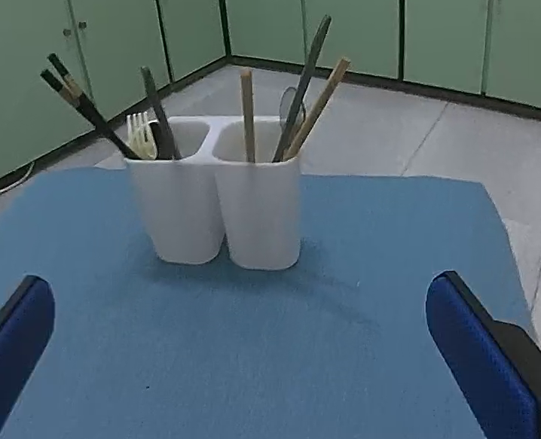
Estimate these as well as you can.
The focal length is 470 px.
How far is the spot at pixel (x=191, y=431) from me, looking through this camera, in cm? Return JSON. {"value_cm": 30.2}
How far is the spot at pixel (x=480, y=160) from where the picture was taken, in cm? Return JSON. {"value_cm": 144.1}
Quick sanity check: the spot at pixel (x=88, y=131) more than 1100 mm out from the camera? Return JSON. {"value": true}
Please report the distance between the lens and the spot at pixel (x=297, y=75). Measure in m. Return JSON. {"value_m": 2.127}
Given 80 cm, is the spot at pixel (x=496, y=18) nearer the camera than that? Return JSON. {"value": false}
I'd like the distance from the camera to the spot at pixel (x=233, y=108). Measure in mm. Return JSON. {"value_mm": 1893}
